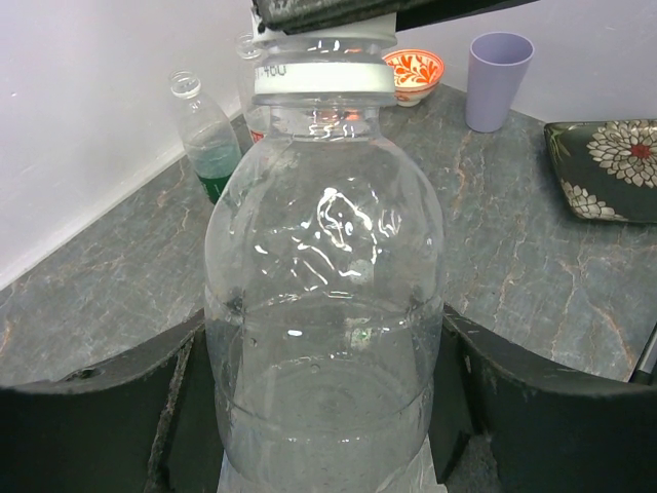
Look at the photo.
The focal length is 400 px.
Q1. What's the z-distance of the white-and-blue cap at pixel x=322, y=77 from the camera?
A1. Around 7.7 centimetres

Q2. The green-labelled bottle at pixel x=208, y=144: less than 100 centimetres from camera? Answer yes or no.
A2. Yes

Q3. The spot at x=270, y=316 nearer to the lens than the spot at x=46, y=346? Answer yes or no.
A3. Yes

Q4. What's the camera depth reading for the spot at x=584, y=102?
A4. Around 64.5 centimetres

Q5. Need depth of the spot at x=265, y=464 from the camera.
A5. Around 8.8 centimetres

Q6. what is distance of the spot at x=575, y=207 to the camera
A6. Around 52.4 centimetres

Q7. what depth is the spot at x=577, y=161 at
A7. Around 58.4 centimetres

